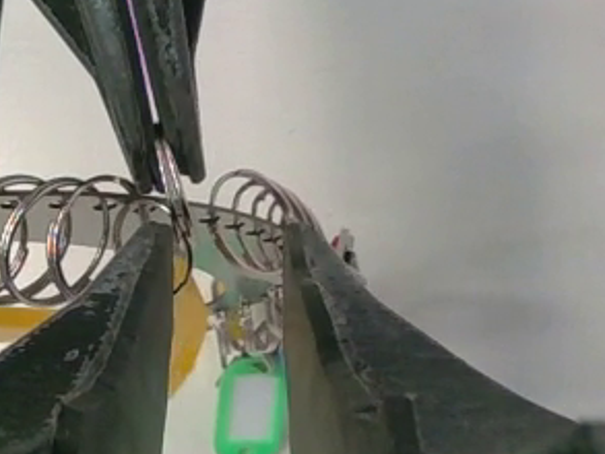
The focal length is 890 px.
Question: Let me know the depth of the spot at pixel column 506, row 366. (in metres) Answer in a sentence.
Answer: The estimated depth of the spot at pixel column 506, row 366 from the camera is 0.324 m.

Question: Camera distance of the spot at pixel column 589, row 230? (in metres) Answer in a sentence.
Answer: The camera is separated from the spot at pixel column 589, row 230 by 0.342 m.

Question: Is it the spot at pixel column 151, row 325 or the spot at pixel column 178, row 126 that's closer to the camera? Answer in a sentence.
Answer: Checking the spot at pixel column 151, row 325 against the spot at pixel column 178, row 126, the one with less depth is the spot at pixel column 151, row 325.

